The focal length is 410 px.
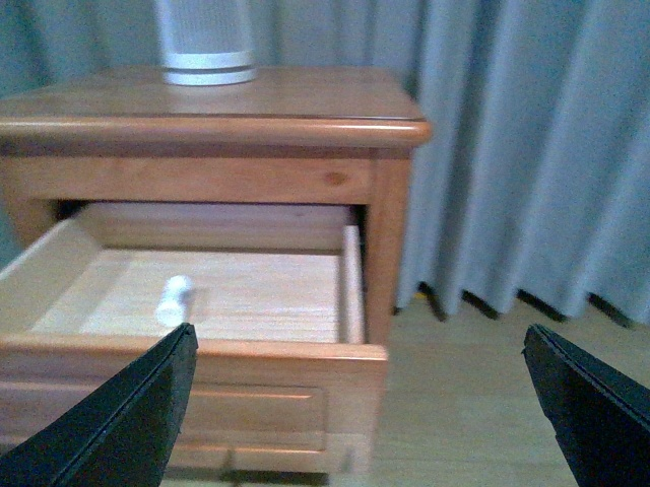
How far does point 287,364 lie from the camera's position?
27.1cm

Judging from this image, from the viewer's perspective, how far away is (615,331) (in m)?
0.892

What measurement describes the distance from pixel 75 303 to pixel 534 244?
0.836 metres

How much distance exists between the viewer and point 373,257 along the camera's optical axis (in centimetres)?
47.1

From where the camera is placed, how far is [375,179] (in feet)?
1.390

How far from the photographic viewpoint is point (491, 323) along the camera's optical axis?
35.61 inches

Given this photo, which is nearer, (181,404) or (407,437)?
(181,404)

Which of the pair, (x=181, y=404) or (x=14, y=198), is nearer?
(x=181, y=404)

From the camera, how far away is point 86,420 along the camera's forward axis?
0.220ft

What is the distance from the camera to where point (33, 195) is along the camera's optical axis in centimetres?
45.6

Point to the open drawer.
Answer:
(204, 351)

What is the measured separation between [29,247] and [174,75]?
0.962ft

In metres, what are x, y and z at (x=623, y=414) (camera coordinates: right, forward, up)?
(0.053, 0.072, -0.030)

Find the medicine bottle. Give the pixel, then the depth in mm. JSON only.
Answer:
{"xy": [174, 298], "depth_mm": 432}

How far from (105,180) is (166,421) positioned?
43.0cm

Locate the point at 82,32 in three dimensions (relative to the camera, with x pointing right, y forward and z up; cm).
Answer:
(-42.2, 69.6, 37.5)

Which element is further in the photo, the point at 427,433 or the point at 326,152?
the point at 427,433

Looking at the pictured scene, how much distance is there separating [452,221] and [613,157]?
12.27 inches

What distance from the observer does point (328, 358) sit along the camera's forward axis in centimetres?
26.7
